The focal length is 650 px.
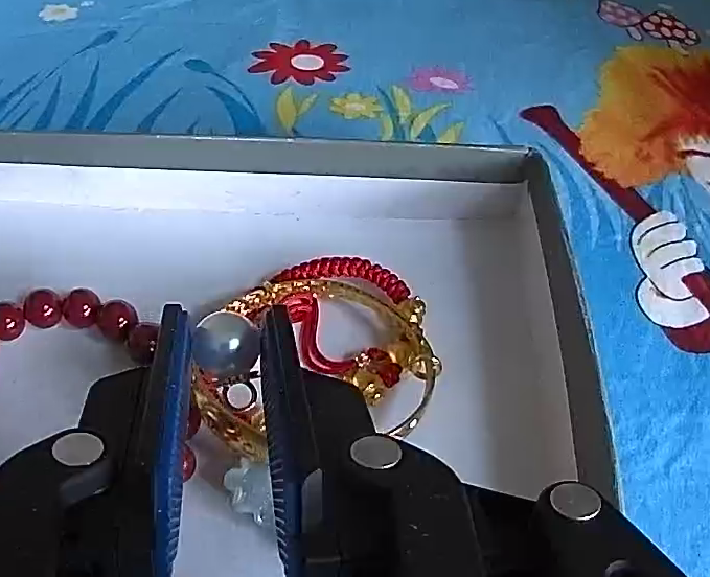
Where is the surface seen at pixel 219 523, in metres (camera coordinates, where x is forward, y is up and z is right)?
(0.148, -0.058, -0.030)

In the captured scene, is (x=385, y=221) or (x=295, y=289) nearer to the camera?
(x=295, y=289)

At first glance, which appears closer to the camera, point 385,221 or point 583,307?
point 583,307

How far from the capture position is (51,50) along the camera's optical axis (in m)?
0.26

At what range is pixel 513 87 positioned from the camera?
258 millimetres

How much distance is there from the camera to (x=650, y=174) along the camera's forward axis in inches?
9.24

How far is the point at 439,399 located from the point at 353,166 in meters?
0.07

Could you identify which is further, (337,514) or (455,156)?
(455,156)

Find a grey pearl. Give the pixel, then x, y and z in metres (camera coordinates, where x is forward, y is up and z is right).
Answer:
(225, 340), at (0.121, -0.010, -0.024)

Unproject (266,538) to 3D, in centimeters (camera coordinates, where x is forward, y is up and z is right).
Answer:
(14.8, -6.1, -1.9)

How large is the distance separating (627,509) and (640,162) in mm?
138

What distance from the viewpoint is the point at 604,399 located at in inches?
5.64

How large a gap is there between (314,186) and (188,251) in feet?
0.14

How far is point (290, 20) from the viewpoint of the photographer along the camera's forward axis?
27.5 cm

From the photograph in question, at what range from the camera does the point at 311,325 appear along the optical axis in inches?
7.04

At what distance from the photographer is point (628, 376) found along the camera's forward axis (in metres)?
0.18

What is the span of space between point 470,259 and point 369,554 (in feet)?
0.44

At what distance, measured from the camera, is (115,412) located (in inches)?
3.43

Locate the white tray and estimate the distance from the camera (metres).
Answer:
(427, 176), 0.193 metres
